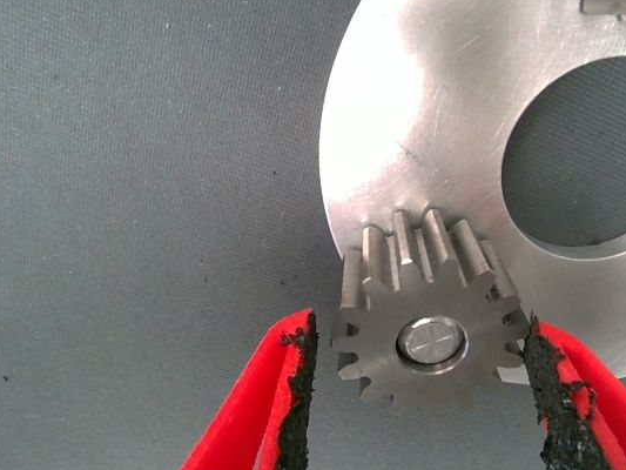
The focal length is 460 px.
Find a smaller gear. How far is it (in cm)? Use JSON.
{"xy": [425, 314], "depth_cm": 9.1}
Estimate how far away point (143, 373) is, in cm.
14.3
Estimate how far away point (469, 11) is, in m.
0.098
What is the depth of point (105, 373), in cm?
14.3
